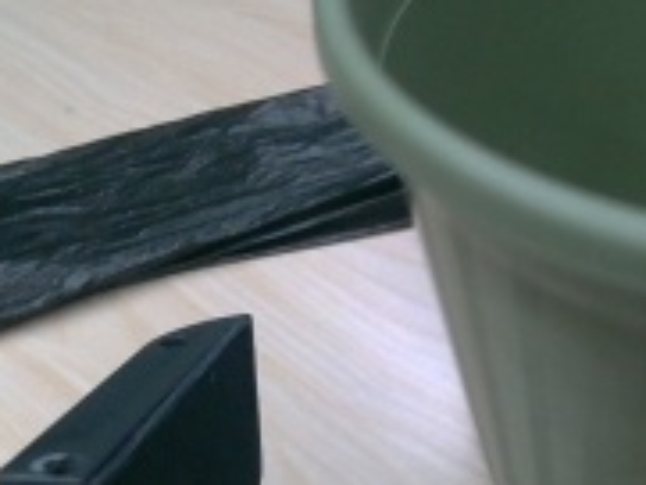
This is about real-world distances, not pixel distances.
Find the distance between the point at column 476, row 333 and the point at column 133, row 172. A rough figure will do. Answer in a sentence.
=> Going straight from the point at column 476, row 333 to the point at column 133, row 172 covers 32 centimetres.
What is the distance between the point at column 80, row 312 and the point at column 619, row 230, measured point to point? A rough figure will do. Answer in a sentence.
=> The vector from the point at column 80, row 312 to the point at column 619, row 230 has a length of 34 centimetres.
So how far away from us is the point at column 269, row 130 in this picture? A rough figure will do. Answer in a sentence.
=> The point at column 269, row 130 appears at a camera distance of 48 centimetres.
